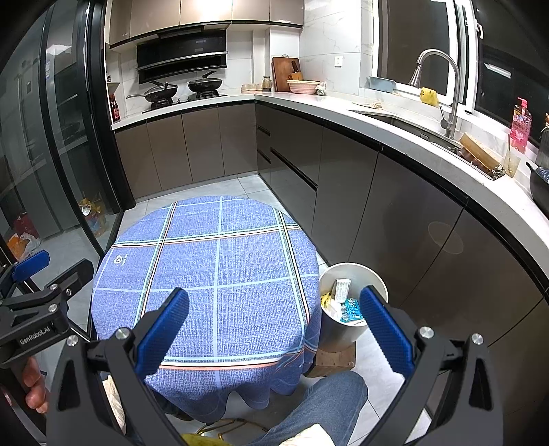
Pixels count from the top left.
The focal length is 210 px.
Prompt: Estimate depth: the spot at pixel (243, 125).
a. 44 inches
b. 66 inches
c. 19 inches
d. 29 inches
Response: b

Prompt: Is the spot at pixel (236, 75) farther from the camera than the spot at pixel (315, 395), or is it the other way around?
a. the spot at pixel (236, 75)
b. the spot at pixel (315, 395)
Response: a

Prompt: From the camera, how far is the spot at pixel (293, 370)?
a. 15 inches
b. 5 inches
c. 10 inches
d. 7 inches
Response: a

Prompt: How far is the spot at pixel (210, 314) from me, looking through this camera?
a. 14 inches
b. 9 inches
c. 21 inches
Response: a

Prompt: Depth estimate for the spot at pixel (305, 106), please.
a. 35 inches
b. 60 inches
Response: a

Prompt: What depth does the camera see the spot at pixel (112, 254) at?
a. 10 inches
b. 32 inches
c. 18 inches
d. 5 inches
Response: c

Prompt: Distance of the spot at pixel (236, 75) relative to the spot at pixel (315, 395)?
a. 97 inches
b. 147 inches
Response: a

